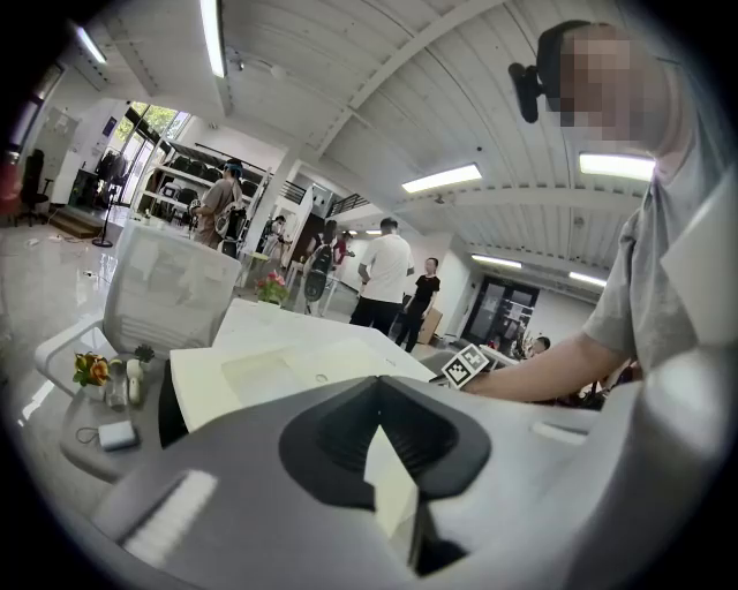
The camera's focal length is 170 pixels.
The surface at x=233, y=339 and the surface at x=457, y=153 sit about 2.69 meters from each other.
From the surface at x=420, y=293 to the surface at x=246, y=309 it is 2.35 meters.
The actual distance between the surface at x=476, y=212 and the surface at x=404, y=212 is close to 1.65 meters.
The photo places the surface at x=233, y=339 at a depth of 0.33 meters.
